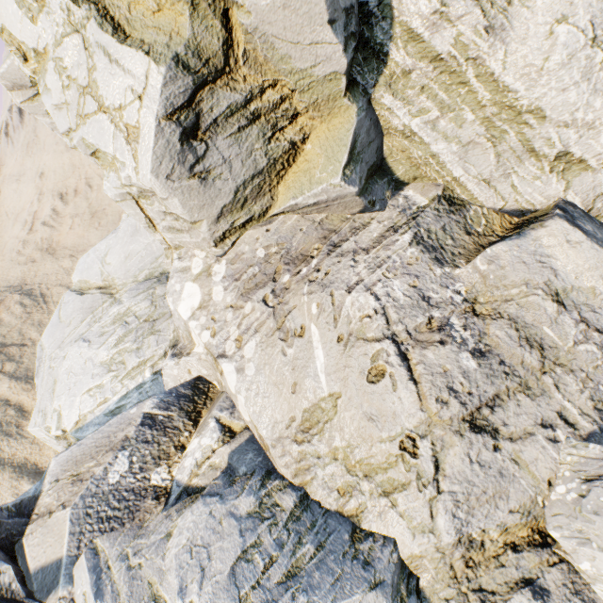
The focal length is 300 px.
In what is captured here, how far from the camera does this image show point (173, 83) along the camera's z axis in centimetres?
602

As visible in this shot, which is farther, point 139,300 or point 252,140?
point 139,300

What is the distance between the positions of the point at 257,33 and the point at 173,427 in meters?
8.90

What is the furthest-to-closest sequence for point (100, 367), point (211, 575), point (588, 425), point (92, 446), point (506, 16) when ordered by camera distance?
point (100, 367) → point (92, 446) → point (588, 425) → point (506, 16) → point (211, 575)

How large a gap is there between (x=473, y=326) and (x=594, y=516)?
3689 mm

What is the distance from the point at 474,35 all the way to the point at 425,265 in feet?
14.8

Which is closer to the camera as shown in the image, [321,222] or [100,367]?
[321,222]

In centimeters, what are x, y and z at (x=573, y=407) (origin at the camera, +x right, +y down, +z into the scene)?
(566, 221, 628)

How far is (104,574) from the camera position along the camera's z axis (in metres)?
5.93

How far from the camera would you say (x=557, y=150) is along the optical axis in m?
6.54

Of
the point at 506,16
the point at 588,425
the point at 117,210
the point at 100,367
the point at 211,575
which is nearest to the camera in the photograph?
the point at 211,575

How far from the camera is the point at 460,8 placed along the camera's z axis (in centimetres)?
569

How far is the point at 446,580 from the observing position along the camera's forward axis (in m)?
5.47

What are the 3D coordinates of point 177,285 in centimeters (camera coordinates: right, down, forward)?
(-357, -45, 870)

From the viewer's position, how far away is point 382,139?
7965 millimetres

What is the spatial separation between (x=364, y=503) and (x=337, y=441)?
1224mm

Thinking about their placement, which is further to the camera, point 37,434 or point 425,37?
point 37,434

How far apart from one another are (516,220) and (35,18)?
40.4 feet

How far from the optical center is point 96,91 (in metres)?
6.54

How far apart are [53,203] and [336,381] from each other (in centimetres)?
3473

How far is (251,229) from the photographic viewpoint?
27.9 ft

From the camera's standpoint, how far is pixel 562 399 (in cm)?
631

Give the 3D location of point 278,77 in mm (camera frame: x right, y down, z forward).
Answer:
(-523, -5068, 6828)
